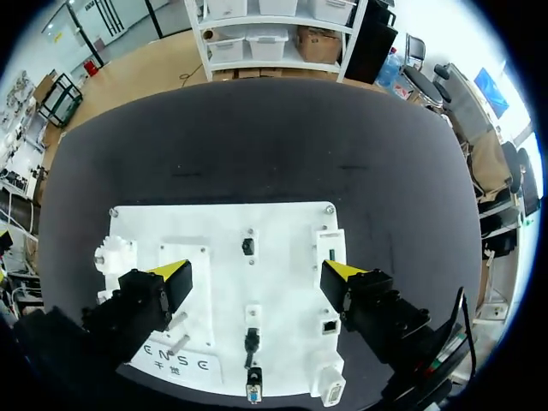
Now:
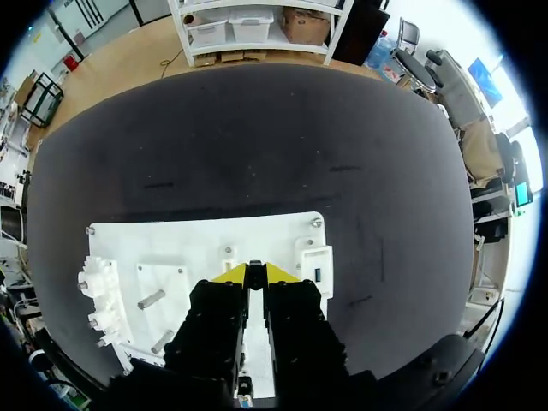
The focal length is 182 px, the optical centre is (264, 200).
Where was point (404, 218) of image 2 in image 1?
[410, 214]
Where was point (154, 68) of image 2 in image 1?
[174, 80]
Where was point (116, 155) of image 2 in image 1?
[146, 147]
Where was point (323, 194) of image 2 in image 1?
[335, 188]
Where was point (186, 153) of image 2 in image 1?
[214, 148]
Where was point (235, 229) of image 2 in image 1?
[256, 213]
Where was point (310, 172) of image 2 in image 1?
[323, 169]
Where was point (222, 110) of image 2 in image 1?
[247, 114]
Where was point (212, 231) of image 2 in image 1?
[235, 214]
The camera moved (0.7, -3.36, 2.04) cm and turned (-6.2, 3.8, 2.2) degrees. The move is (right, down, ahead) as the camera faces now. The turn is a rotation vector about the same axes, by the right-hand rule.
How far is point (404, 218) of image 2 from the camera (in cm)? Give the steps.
Match in image 1: (410, 214)
Lens distortion: too large to triangulate
Depth by eye ≈ 18.7 cm
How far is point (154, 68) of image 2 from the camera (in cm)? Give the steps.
Match in image 1: (174, 80)
Lens distortion: too large to triangulate
Depth by eye ≈ 98.5 cm
